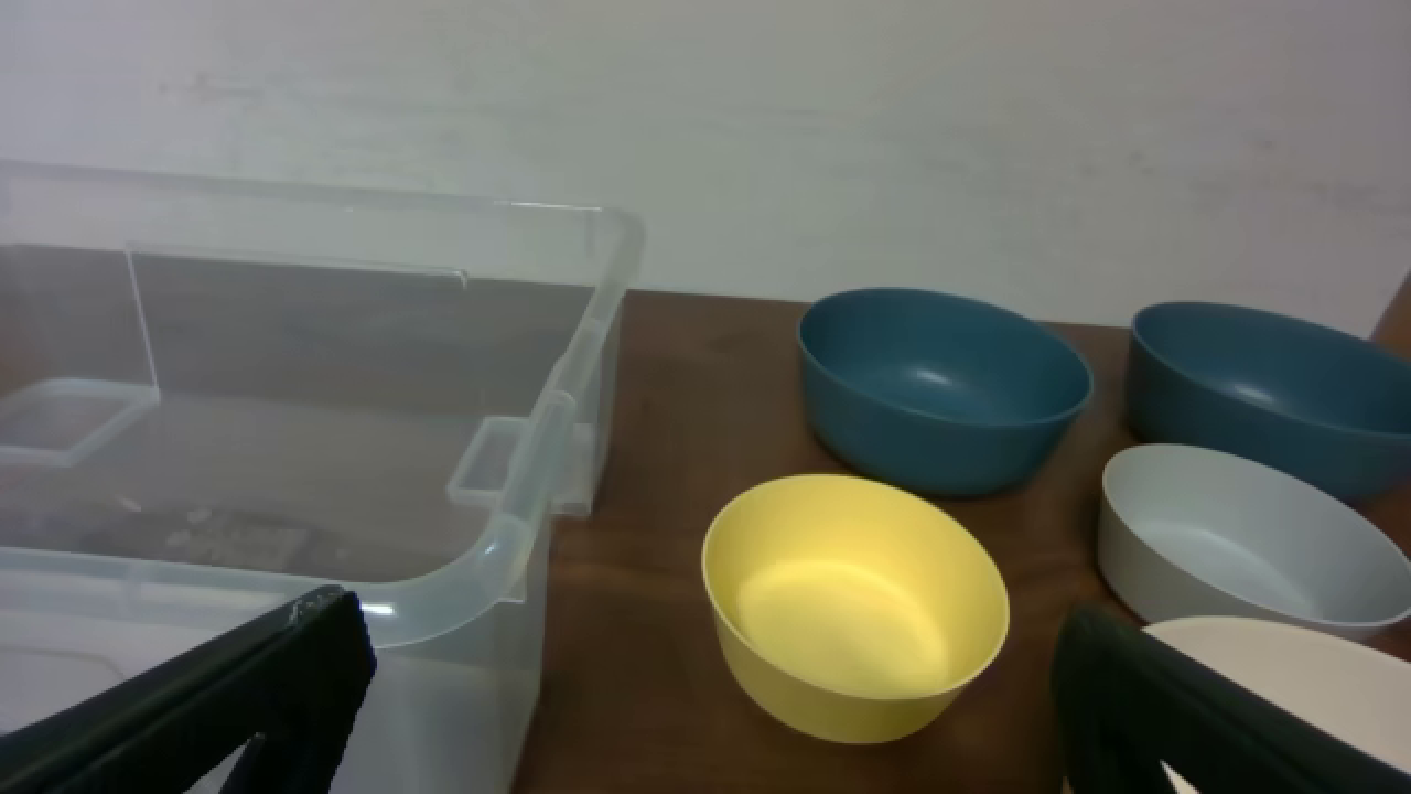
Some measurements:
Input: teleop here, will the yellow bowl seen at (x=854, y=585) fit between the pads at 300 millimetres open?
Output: yes
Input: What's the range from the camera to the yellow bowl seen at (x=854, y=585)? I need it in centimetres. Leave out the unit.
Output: 33.1
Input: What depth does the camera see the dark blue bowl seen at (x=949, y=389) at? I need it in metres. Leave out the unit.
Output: 0.488
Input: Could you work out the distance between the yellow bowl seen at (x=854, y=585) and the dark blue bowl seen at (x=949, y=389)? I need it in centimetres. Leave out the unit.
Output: 20.7
